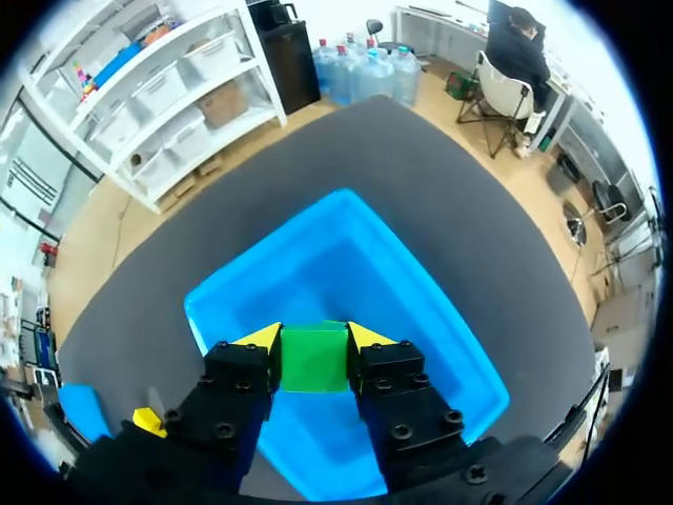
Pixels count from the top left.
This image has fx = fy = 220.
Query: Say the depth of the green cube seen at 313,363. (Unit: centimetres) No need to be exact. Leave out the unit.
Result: 11
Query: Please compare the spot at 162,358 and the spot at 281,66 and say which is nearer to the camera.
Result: spot at 162,358
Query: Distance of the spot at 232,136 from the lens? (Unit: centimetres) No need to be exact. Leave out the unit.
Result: 119
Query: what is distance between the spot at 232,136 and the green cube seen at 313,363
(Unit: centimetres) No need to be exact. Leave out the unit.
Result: 144
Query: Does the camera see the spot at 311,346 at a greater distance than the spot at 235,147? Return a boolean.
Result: False
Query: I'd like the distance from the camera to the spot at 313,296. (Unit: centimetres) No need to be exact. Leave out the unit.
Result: 21
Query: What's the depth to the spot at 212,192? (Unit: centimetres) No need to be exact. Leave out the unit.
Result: 29
